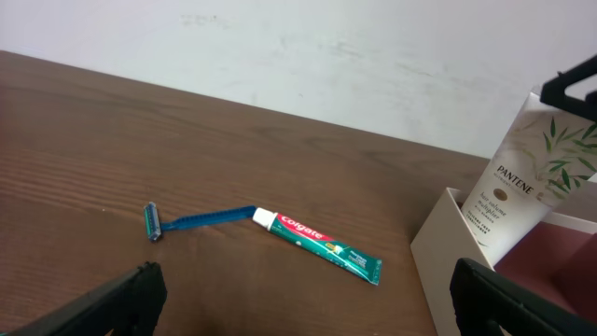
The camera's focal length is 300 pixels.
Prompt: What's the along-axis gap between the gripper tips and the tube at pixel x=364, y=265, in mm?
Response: Around 166 millimeters forward.

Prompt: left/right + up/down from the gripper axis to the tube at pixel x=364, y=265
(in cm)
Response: Shift 6.5 centimeters to the right and 15.5 centimeters down.

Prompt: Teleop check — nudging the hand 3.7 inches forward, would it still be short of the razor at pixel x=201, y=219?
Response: yes

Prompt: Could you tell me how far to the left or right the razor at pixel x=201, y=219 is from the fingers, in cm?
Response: 10.5 centimeters to the left, more or less.

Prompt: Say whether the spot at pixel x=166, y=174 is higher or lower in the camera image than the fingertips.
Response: In the camera image, the spot at pixel x=166, y=174 appears higher than the fingertips.

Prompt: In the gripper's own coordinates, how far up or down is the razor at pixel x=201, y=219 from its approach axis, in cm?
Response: The gripper should go 11.6 centimeters down.

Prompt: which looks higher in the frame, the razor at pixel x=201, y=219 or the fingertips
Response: The razor at pixel x=201, y=219 is higher in the frame.

